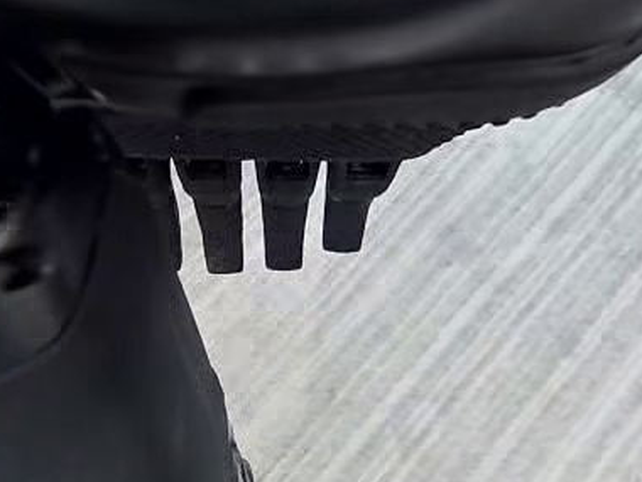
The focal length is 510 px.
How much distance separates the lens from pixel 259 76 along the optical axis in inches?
2.34

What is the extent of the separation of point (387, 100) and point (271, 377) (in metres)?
0.60

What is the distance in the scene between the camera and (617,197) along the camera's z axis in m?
0.66

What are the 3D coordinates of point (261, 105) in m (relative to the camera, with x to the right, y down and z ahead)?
(-0.008, -0.017, 0.065)

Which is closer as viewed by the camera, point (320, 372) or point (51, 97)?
point (51, 97)

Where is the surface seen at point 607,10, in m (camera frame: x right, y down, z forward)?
(0.030, -0.024, 0.056)

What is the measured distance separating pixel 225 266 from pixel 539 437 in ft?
1.70

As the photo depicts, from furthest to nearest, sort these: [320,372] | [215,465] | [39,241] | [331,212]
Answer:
[320,372]
[331,212]
[215,465]
[39,241]

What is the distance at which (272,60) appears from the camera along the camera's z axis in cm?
5.8

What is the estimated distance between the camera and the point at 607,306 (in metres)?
0.61

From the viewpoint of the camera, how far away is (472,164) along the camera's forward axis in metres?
0.70

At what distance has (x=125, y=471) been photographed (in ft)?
0.21

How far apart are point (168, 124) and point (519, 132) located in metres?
0.71

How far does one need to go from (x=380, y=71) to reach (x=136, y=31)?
30 mm

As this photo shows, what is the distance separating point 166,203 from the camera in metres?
0.13

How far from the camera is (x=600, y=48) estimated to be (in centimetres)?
7.0

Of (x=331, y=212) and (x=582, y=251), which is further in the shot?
(x=582, y=251)

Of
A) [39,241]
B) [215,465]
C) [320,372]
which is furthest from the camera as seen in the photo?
[320,372]

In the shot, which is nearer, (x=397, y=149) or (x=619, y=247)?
(x=397, y=149)

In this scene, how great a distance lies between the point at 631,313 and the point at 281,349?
0.40 m

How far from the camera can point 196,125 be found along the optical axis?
69 millimetres

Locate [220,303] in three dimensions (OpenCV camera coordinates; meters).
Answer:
(-0.135, 0.083, 0.674)

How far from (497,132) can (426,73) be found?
694 millimetres
